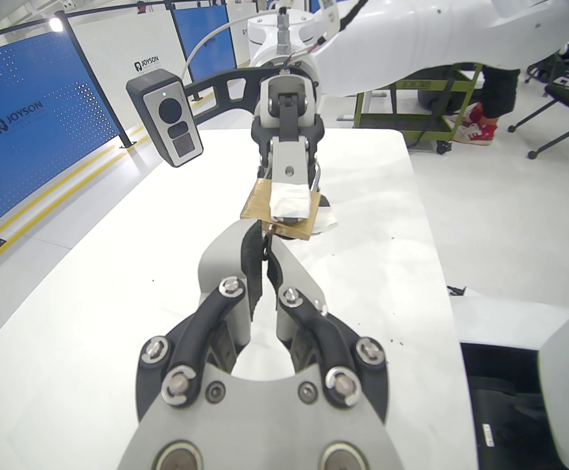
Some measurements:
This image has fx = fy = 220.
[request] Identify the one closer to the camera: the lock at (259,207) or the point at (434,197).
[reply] the lock at (259,207)
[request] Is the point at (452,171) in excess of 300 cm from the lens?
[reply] no
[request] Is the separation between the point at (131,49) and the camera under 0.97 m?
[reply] no
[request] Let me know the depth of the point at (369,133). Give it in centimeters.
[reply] approx. 56.1 cm
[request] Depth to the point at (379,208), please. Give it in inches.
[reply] approx. 14.8 in
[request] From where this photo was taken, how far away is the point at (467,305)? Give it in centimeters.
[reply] approx. 51.2 cm
